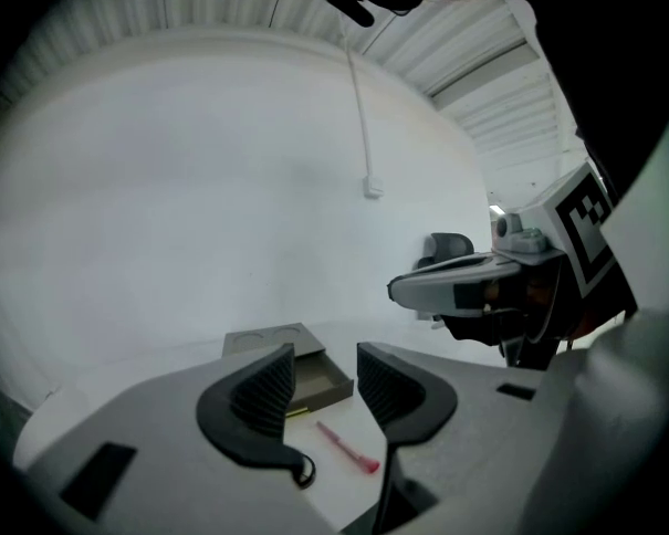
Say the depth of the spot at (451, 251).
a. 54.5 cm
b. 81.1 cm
b
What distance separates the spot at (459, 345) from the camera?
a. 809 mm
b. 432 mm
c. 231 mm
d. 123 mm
b
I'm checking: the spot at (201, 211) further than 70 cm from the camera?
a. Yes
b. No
b
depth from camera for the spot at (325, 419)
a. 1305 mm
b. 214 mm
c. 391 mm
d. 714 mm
b
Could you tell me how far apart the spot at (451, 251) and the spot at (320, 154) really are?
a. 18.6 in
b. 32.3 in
b
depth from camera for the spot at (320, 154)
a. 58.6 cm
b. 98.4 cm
a
